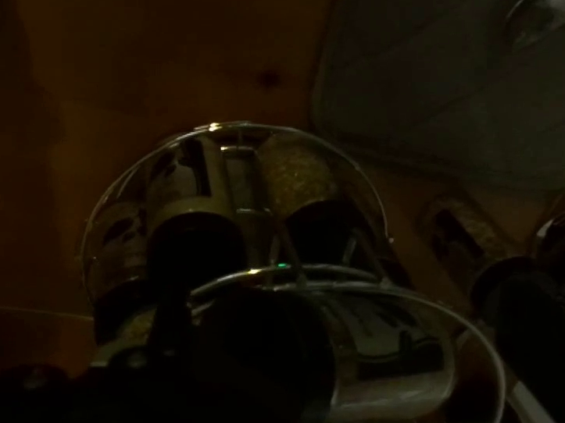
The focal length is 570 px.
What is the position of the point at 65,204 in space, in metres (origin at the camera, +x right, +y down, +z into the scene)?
(-0.129, -0.004, 0.332)

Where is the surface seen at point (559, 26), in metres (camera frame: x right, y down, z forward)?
(0.149, -0.100, 0.326)

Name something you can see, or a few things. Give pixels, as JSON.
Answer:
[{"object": "tilted spice bottle", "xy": [397, 358]}]

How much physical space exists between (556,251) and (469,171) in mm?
114

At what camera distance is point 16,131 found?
303mm

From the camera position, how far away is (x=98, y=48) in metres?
0.29

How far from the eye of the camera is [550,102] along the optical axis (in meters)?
0.36

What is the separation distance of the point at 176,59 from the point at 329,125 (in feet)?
0.31

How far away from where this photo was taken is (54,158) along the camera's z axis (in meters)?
0.32

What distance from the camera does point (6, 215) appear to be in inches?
12.88

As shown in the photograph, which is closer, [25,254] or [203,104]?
[203,104]

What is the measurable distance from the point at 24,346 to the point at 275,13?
0.903ft

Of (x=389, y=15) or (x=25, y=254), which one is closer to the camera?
(x=389, y=15)

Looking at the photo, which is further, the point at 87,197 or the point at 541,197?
the point at 541,197

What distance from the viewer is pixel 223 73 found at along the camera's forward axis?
312 millimetres

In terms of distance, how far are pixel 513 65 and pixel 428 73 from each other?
0.164 feet

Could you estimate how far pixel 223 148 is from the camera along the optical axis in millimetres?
318

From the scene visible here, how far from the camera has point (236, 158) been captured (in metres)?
0.31
